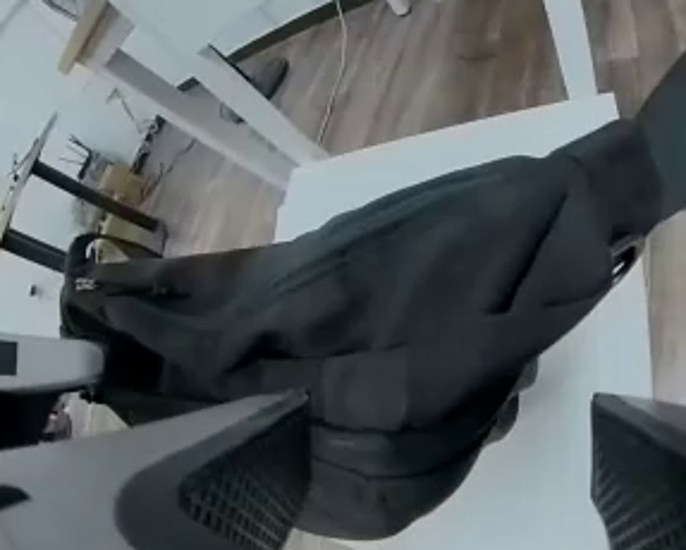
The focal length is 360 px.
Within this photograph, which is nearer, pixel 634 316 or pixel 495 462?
pixel 634 316

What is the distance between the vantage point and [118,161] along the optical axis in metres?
2.783

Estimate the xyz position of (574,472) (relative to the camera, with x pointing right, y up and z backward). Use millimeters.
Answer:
(155, -149, -211)

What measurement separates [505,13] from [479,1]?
16.1 cm

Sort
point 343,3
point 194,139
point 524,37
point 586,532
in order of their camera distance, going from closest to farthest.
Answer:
point 586,532
point 524,37
point 343,3
point 194,139

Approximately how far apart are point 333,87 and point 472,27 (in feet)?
1.970

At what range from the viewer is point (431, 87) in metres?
0.993

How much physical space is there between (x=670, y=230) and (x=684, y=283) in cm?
10.3

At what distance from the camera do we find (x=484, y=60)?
2.905 feet

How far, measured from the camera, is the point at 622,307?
0.204 metres

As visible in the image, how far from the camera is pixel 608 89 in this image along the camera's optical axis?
0.613 m

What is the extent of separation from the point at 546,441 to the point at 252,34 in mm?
2394

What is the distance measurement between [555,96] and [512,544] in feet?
2.923

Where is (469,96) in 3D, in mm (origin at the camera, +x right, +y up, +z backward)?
(336, 498, -885)

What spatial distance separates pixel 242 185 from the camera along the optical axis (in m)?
1.542

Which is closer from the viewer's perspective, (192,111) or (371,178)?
(371,178)

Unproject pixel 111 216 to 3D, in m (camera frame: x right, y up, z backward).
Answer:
(-1.407, 0.311, -2.103)

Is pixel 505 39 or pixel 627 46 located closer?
pixel 627 46

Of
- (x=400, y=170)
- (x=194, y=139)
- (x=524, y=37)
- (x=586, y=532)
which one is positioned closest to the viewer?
(x=586, y=532)

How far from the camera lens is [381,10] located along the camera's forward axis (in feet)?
4.400

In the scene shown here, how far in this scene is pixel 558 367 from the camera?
9.16 inches

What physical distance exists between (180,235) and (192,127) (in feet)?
3.911

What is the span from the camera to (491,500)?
24.7 cm
